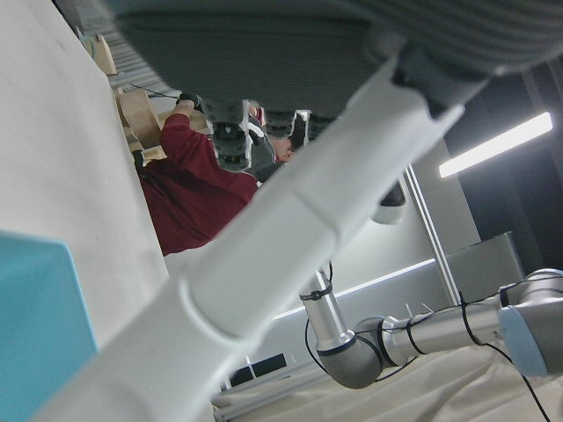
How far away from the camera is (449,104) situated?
0.077 metres

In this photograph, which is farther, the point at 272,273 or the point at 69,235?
the point at 69,235

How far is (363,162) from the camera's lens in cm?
7.4

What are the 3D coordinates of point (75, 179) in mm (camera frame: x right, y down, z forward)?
(-385, -55, 754)

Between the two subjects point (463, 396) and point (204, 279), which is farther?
point (463, 396)

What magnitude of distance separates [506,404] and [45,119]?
1.086 m

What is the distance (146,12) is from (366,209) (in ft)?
0.187

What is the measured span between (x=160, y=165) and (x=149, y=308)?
1.578 metres

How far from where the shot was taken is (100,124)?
3.618 feet

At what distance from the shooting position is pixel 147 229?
4.196ft

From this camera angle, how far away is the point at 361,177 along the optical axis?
7.4cm

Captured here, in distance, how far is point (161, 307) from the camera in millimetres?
70

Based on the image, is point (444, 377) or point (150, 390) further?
point (444, 377)

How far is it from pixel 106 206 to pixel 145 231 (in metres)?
0.343

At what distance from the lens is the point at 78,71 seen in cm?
104.6

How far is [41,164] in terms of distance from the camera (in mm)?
628

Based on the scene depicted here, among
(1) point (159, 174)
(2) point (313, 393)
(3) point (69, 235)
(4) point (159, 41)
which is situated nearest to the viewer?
(4) point (159, 41)

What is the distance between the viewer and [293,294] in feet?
0.239

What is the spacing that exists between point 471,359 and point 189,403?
126.2 centimetres

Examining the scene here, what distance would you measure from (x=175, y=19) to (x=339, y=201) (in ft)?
0.158

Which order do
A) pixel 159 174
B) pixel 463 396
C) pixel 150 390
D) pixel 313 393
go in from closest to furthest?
pixel 150 390 < pixel 463 396 < pixel 313 393 < pixel 159 174

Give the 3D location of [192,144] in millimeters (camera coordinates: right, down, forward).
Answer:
(-340, -243, 1527)

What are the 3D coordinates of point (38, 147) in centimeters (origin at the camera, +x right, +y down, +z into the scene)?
(-38.2, -9.7, 63.4)
